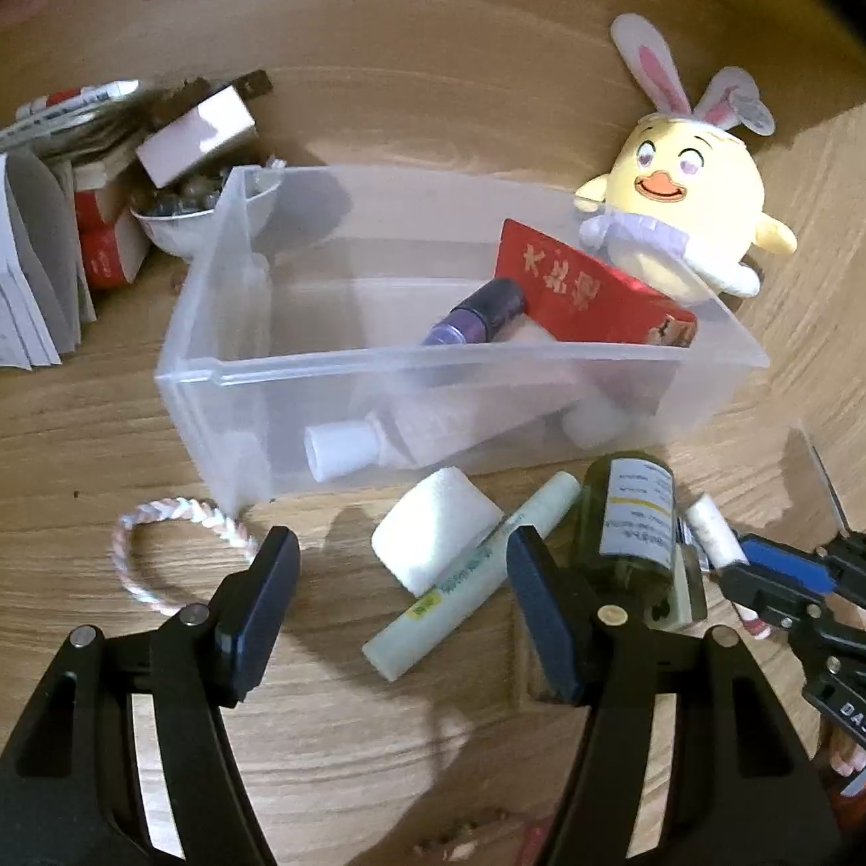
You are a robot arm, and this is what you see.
the purple bottle at (x=476, y=320) ↔ the red packet at (x=579, y=299) distance - 6.0 cm
the white roll at (x=443, y=518) real-world length - 3.7 cm
object width the white roll at (x=443, y=518) - 2.5 cm
the white tube at (x=461, y=593)–the white roll at (x=443, y=518) distance - 2.9 cm
